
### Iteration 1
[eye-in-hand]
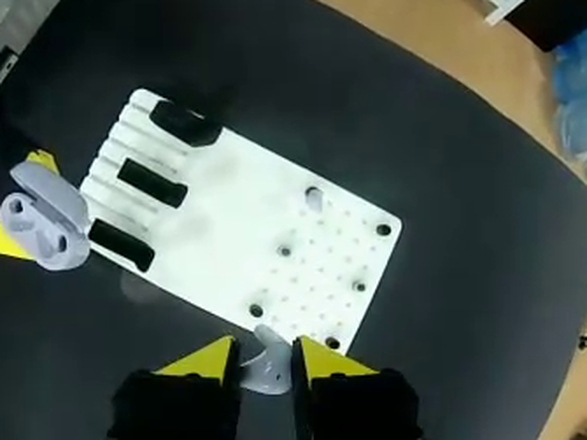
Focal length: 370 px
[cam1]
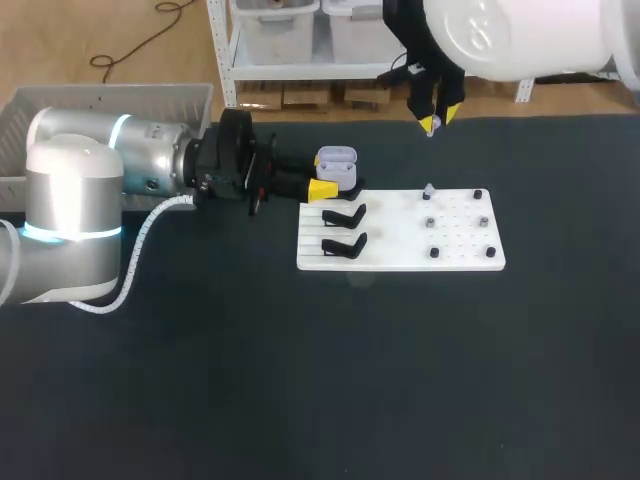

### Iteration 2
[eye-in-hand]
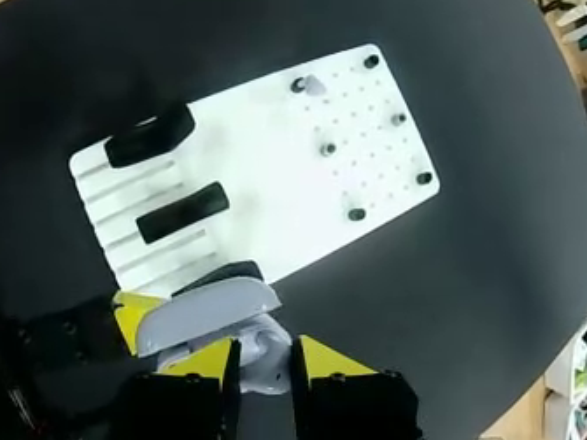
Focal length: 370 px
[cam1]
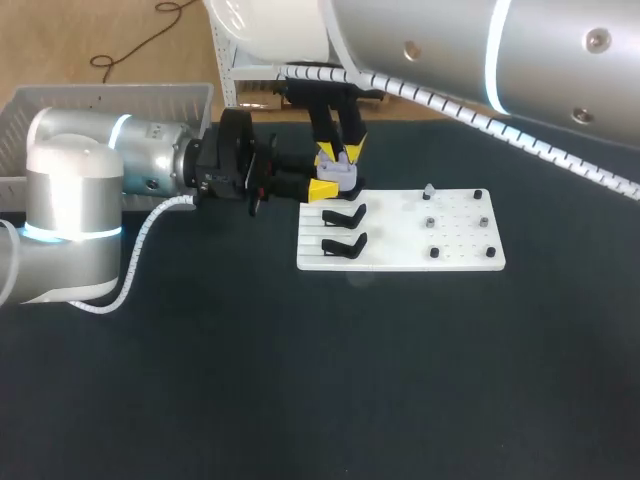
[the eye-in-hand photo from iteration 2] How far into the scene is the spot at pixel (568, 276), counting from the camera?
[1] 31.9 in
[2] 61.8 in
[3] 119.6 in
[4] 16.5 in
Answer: 4
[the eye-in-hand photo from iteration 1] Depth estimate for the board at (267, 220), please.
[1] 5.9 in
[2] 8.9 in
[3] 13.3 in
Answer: 3
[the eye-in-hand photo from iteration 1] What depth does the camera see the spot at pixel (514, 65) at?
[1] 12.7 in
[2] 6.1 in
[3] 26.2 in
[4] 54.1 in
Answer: 4
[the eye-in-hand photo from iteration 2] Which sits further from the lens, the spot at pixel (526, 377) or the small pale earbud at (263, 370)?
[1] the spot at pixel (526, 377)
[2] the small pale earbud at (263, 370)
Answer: 1
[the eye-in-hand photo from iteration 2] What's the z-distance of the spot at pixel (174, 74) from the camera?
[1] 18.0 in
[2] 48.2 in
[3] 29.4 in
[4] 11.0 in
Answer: 4
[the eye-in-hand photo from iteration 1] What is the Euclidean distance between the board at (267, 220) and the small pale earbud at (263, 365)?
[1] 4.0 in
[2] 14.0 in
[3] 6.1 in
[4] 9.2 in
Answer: 4
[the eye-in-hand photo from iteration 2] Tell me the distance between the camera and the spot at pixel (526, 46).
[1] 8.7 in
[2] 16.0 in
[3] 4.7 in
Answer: 2
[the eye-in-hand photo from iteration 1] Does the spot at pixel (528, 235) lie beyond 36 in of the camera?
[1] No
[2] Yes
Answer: 1
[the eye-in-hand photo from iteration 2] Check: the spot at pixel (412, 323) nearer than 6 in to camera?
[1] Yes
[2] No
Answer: 2
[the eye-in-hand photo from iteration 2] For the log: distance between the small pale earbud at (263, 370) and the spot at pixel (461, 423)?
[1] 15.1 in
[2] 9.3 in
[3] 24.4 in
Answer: 1
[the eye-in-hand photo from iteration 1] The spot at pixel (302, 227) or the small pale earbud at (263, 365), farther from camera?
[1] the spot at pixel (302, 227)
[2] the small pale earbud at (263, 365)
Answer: 1
